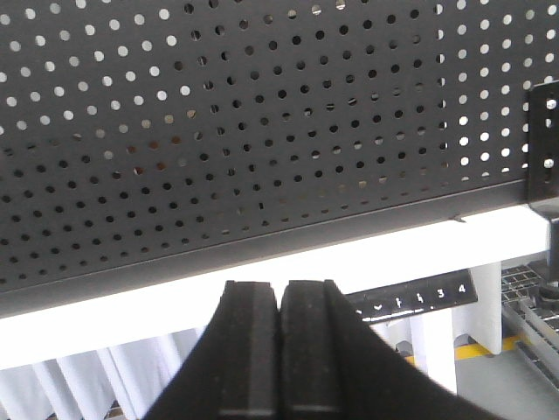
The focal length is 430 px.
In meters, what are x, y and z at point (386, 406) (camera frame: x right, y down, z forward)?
(0.016, 0.031, 0.065)

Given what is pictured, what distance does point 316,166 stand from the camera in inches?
12.72

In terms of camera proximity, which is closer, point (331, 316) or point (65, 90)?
point (331, 316)

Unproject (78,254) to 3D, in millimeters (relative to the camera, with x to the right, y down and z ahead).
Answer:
(-154, 44, 334)

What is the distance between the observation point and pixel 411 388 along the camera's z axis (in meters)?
0.07

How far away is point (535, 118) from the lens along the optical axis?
1.058ft

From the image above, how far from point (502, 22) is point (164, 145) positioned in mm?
245

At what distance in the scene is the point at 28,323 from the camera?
1.139ft

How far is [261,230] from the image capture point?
13.41 inches

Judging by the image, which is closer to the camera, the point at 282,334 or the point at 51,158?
the point at 282,334

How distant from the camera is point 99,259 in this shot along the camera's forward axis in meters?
0.34

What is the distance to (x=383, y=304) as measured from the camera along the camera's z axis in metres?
0.34

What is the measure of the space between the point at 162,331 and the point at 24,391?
4.014ft

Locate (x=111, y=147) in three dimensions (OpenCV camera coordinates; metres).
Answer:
(-0.117, -0.034, 0.303)

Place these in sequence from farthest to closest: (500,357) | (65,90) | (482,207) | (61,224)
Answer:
(500,357)
(482,207)
(61,224)
(65,90)

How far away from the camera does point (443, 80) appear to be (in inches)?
12.11

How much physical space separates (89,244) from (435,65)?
0.928ft

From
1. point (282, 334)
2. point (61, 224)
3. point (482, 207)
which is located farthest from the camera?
point (482, 207)

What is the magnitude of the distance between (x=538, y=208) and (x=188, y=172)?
26.8cm

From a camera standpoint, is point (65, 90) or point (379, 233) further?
point (379, 233)

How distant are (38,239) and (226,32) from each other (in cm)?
20.5

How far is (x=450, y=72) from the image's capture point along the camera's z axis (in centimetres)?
30.4
